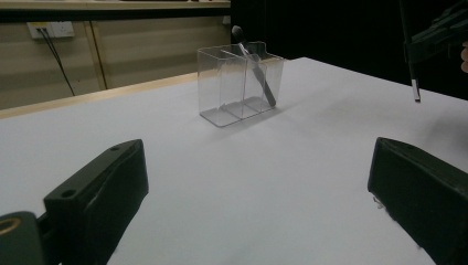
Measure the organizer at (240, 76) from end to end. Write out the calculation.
Physical size ≈ 13.2 cm
Opposite edges: (198, 86), (279, 82)
Size in the image = √((279 - 198)² + (86 - 82)²) = 81 px
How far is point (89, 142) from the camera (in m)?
0.30
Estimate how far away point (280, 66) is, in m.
0.38
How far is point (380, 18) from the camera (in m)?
0.91
